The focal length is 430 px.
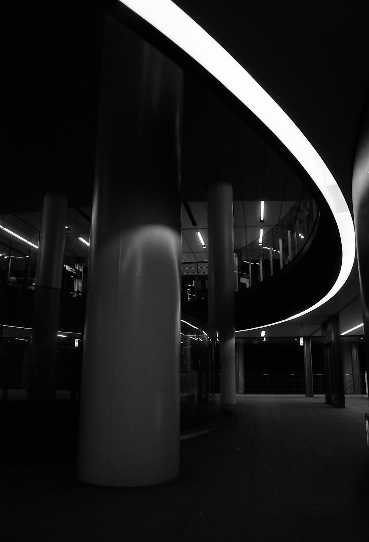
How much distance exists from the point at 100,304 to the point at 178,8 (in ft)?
9.62

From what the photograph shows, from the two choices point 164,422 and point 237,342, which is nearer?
point 164,422

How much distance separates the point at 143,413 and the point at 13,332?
296 cm

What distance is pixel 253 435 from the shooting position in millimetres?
8133

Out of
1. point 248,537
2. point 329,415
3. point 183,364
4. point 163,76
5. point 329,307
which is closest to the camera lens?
point 248,537

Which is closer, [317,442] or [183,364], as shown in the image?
[317,442]

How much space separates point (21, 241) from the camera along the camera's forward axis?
24.3 metres

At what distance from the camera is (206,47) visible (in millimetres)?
3623

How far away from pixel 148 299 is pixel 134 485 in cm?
190

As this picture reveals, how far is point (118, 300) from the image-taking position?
4.69m

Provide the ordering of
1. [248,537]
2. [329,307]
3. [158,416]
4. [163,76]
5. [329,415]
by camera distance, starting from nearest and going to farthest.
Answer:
[248,537]
[158,416]
[163,76]
[329,415]
[329,307]

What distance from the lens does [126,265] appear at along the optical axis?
4.77m

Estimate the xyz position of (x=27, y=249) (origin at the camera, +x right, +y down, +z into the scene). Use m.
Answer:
(-8.45, -1.14, 23.19)

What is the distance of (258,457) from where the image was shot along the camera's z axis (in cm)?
599

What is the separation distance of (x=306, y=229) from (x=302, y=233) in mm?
829

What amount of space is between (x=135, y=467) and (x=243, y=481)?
47.0 inches

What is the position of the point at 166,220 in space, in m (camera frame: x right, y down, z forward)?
(-0.21, -0.59, 5.04)

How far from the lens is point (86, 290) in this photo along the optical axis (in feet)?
16.6

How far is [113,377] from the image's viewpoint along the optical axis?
4.53 m

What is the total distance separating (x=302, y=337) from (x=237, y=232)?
10982 mm

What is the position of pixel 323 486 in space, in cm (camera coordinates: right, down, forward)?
(145, 225, 450)

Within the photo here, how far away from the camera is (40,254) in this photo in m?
14.9

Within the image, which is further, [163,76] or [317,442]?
[317,442]
